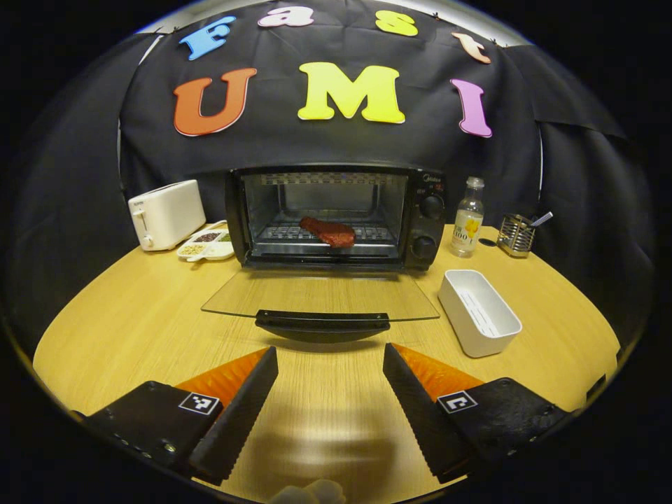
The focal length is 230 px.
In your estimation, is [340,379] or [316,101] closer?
[340,379]

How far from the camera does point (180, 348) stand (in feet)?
0.632

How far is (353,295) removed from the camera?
0.995 feet

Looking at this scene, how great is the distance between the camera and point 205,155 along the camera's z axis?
0.542 meters

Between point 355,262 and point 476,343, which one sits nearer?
point 476,343

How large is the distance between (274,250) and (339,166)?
17.7cm

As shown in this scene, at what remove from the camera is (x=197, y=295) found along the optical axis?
0.292m

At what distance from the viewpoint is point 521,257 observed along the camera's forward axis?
0.406 metres

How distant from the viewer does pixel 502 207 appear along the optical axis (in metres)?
0.679

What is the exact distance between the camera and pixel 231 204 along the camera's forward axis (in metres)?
0.300

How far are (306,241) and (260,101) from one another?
549 millimetres

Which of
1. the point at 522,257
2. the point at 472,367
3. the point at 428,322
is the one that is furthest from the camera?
the point at 522,257

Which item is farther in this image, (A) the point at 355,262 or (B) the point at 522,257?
(B) the point at 522,257

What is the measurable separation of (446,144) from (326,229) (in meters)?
0.559

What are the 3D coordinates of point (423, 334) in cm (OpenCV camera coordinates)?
(10.3, 10.8, 23.0)

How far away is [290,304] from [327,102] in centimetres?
62.4

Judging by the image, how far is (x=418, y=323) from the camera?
9.77 inches

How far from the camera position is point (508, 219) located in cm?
41.0

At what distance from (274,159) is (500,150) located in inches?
30.99

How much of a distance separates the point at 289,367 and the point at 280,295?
0.131 metres

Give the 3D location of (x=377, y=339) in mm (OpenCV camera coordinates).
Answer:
(46, 109, 226)

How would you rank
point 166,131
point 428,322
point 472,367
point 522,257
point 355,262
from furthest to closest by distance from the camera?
point 166,131
point 522,257
point 355,262
point 428,322
point 472,367

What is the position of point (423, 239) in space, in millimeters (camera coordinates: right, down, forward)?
(128, -21, 310)
